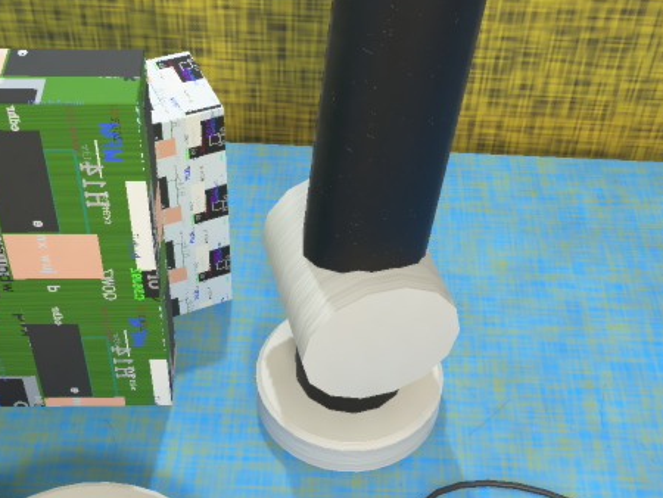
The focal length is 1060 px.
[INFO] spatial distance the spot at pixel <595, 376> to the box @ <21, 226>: 45 cm
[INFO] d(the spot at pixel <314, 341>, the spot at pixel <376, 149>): 14 cm
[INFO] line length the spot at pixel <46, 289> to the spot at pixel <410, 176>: 26 cm
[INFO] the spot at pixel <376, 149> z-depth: 59 cm
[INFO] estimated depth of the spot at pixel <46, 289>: 71 cm
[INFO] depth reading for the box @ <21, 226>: 66 cm
